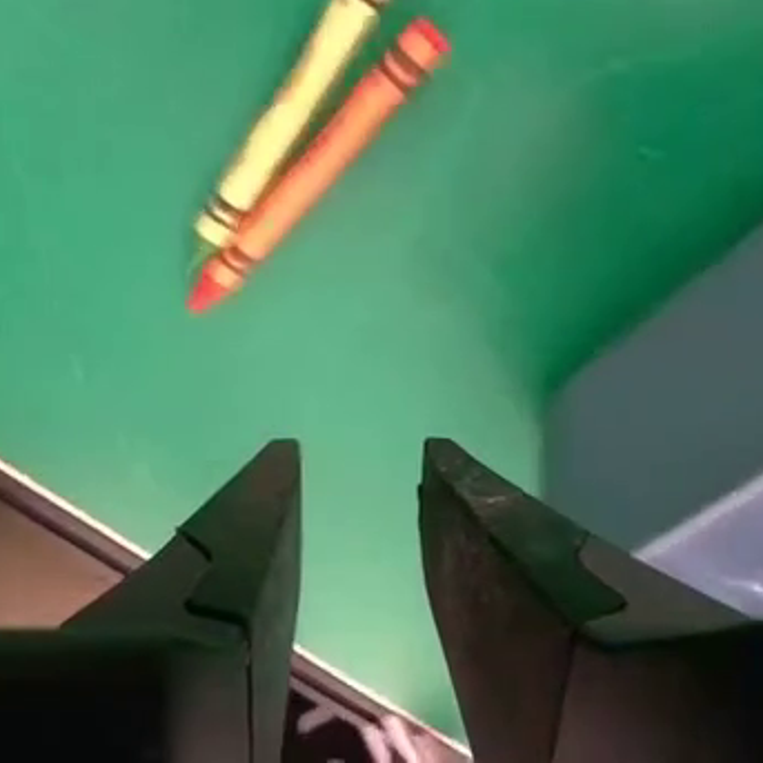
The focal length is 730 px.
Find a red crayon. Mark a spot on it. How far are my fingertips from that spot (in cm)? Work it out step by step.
Where the fingertips would meet: pixel (373, 481), depth ~ 10.9 cm
Red crayon: pixel (314, 167), depth ~ 16.9 cm
Forward = object depth - fingertip depth = 16.9 - 10.9 = 6.0 cm
Right of the fingertips ~ -0.8 cm
Down from the fingertips ~ -6.3 cm
Total distance = sqrt(forward**2 + right**2 + down**2) = sqrt(6.0**2 + (-0.8)**2 + (-6.3)**2) = 8.7 cm
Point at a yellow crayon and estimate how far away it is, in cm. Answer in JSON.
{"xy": [308, 98], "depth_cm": 16.0}
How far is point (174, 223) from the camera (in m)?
0.19
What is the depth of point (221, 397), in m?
0.22
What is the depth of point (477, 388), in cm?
20.4
